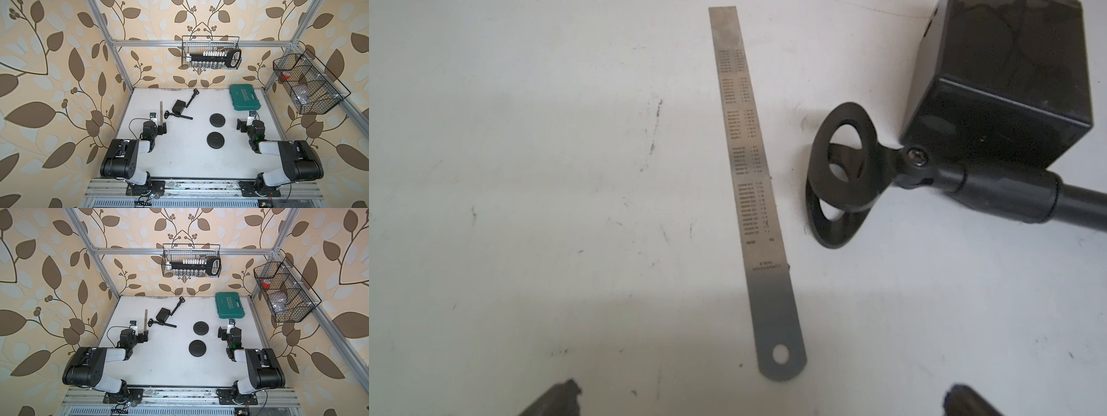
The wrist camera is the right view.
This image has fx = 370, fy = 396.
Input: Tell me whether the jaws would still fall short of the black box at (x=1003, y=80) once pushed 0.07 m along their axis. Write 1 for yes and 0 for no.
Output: 1
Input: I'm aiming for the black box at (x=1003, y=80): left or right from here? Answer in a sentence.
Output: For the black box at (x=1003, y=80), it's right.
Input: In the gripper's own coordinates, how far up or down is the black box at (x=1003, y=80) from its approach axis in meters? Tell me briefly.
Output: 0.055 m up in the tool frame.
